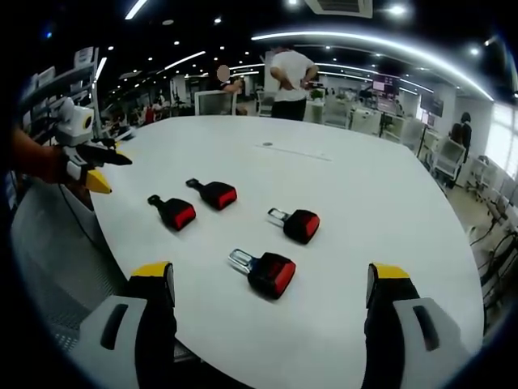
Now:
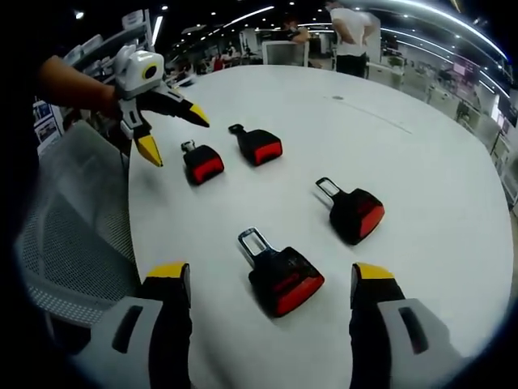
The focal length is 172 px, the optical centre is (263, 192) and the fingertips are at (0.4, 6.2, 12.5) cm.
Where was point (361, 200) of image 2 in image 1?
[302, 216]
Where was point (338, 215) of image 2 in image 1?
[289, 228]
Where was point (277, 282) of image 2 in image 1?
[268, 272]
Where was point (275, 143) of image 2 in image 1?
[232, 190]
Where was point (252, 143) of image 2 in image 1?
[212, 192]
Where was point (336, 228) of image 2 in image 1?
[290, 236]
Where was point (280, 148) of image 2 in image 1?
[235, 194]
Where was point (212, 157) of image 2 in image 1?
[186, 207]
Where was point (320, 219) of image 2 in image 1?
[277, 234]
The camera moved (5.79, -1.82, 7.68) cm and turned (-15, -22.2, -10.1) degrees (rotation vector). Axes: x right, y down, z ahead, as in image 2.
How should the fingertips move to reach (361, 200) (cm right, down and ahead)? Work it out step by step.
In image 1: (302, 216)
Lens distortion: too large to triangulate
Depth ≈ 15.3 cm
Right of the camera ≈ 9.8 cm
Down from the camera ≈ 0.9 cm
Offset = (right, down, depth) - fingertips = (9.8, 0.9, 15.3) - (0.4, 6.2, 12.5) = (9.4, -5.3, 2.8) cm
Is that point where the fingertips would close? no
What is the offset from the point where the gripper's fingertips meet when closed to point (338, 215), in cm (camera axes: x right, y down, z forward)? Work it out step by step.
In image 1: (289, 228)
Lens distortion: too large to triangulate
Depth ≈ 16.2 cm
Right of the camera ≈ 7.6 cm
Down from the camera ≈ 2.4 cm
Offset = (right, down, depth) - fingertips = (7.6, 2.4, 16.2) - (0.4, 6.2, 12.5) = (7.2, -3.8, 3.7) cm
Is that point where the fingertips would close? no
